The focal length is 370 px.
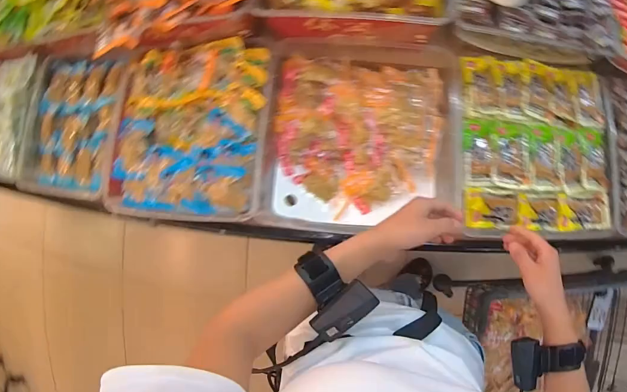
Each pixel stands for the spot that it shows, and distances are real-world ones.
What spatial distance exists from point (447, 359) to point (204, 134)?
1.579 ft

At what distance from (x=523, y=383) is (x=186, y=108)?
0.655 metres

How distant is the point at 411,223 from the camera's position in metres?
0.392

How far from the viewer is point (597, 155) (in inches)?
19.09

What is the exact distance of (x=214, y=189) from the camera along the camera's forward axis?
56.4cm

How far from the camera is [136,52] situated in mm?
602

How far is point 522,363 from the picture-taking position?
366 millimetres

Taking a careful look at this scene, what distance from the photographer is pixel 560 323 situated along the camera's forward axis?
351 millimetres

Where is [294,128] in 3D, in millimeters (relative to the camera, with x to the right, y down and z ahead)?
(-32, -106, 581)

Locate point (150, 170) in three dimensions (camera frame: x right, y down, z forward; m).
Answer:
(-0.287, -0.037, 0.595)

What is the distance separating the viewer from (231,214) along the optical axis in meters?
0.573

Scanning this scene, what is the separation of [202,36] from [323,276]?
44.6cm

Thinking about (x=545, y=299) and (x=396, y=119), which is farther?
(x=396, y=119)

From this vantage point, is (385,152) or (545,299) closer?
(545,299)

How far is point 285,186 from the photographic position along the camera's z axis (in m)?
0.609

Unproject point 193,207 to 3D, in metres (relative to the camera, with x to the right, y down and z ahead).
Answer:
(-0.196, 0.021, 0.578)

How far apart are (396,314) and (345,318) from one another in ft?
0.334

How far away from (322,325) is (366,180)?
0.300 metres

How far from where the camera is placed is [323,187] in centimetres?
60.7

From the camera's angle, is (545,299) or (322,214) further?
(322,214)

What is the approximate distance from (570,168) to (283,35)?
526 mm
